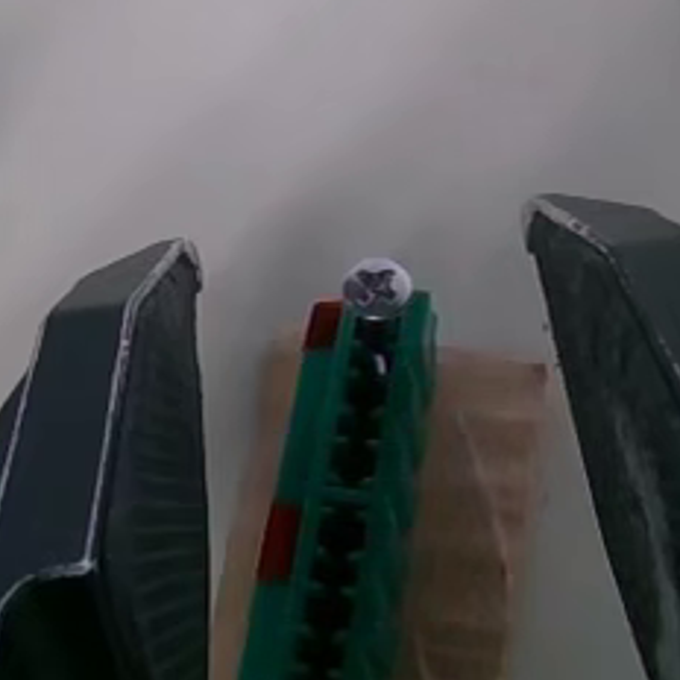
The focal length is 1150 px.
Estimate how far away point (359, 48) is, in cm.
14.9
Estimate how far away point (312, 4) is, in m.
0.154
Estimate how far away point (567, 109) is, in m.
0.139
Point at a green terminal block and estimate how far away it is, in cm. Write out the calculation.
Position in the image: (335, 549)
Edges: (271, 513), (407, 532)
Size in the image = sqrt((407 - 271)^2 + (532 - 513)^2) = 137 px
True size ≈ 1.2 cm
Distance from the camera = focal length * true size / size in the image = 1150 * 1.2 / 137 = 10.1 cm
